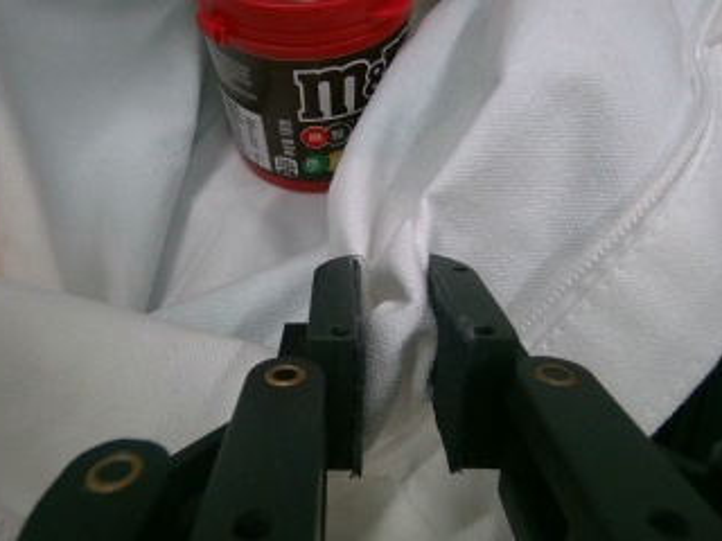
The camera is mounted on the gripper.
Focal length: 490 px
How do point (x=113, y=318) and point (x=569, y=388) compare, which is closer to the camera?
Point (x=569, y=388)
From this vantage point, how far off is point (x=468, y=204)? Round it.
~10 cm
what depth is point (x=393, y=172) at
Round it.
~11 cm
